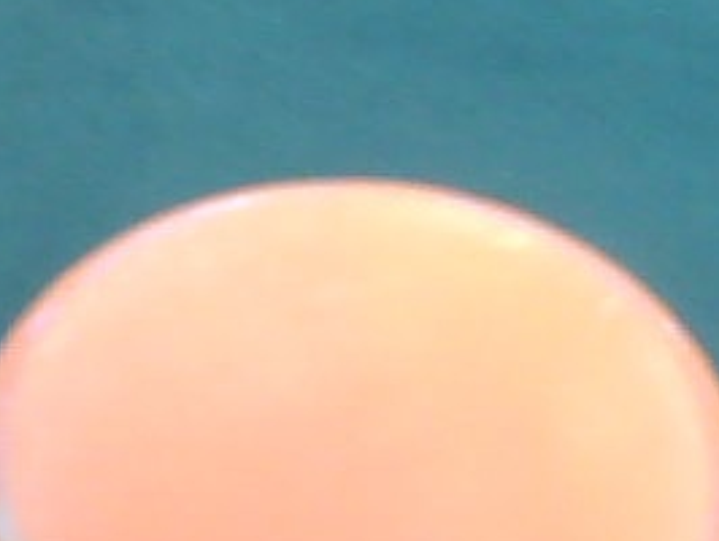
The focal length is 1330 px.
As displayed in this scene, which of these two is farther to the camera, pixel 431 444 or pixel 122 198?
pixel 122 198

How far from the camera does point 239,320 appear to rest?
0.302ft

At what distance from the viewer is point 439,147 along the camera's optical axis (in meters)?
0.472

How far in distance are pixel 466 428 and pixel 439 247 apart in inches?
0.63

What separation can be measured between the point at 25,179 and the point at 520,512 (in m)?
0.409

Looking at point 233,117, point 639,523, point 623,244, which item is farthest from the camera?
point 233,117

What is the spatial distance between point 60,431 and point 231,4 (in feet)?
1.479

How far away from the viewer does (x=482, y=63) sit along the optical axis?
0.496 metres

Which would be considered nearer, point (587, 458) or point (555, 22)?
point (587, 458)

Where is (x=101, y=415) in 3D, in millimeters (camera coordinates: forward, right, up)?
(86, -16, -9)

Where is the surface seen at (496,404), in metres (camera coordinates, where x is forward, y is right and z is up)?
(0.088, 0.009, -0.009)

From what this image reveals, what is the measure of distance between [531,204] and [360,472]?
1.242ft

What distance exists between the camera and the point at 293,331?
92 mm

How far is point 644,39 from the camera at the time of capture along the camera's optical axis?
1.650 ft

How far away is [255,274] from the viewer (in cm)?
9.5

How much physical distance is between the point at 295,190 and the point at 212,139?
15.03 inches

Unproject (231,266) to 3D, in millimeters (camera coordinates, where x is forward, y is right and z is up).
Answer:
(96, -9, 0)

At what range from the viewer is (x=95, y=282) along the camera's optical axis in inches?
3.69

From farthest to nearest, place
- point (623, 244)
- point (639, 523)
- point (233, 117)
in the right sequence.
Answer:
point (233, 117) → point (623, 244) → point (639, 523)

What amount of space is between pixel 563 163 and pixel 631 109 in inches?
1.44

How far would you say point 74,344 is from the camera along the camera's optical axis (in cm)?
9.0

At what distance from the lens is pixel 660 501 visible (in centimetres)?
8.2
